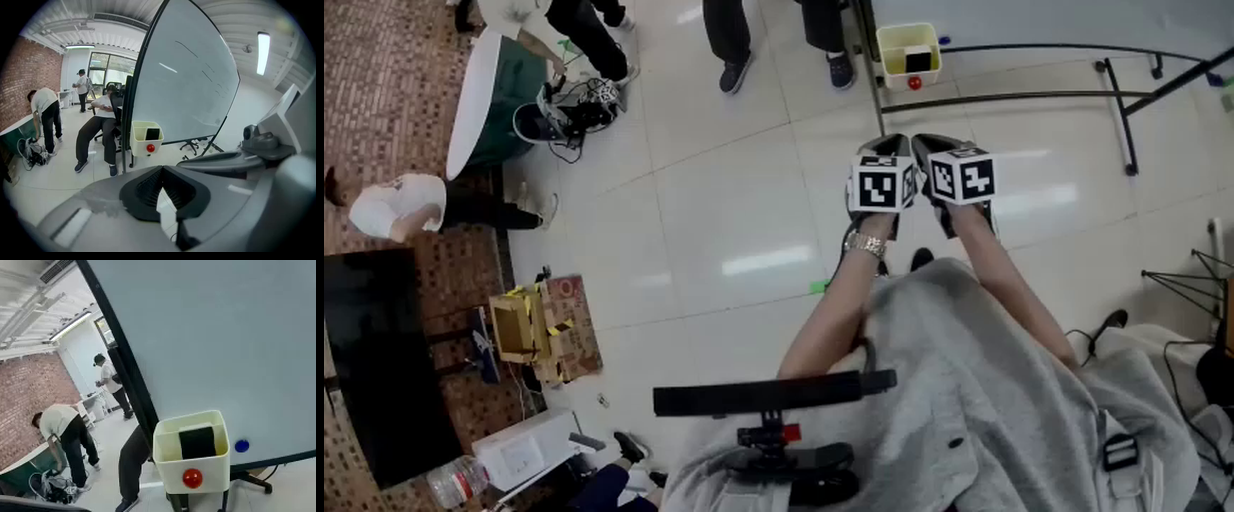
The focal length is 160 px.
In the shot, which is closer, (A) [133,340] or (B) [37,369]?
(A) [133,340]

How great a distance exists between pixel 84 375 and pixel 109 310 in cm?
434.6

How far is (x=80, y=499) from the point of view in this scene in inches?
51.43

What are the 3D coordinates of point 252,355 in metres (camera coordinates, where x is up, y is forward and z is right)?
(0.059, 0.281, 0.161)

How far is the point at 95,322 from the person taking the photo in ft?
12.860

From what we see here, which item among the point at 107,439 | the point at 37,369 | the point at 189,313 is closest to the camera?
the point at 189,313

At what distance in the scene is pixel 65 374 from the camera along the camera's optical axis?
4.160 meters

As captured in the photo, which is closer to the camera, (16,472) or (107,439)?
(16,472)

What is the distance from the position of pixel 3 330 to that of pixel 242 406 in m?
3.542

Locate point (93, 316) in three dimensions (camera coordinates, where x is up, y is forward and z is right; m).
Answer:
(1.830, 3.888, -1.499)

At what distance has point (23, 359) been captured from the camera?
299.3 cm

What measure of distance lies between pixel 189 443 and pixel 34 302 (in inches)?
119.01

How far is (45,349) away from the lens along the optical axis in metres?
3.732

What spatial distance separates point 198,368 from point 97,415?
396.5cm

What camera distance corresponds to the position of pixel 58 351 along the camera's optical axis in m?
4.149

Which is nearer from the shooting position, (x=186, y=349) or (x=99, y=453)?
(x=186, y=349)

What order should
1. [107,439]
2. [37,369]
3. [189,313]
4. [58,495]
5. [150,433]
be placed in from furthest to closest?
[37,369], [107,439], [58,495], [150,433], [189,313]

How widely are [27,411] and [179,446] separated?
137.15 inches

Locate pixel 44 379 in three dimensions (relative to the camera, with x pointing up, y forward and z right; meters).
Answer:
(0.319, 3.346, -2.677)

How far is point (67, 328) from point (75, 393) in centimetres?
178.0

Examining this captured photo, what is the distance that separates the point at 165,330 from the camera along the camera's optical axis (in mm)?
291

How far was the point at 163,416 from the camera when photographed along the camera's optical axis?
33.0 cm

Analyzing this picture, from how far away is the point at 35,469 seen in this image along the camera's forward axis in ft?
5.047
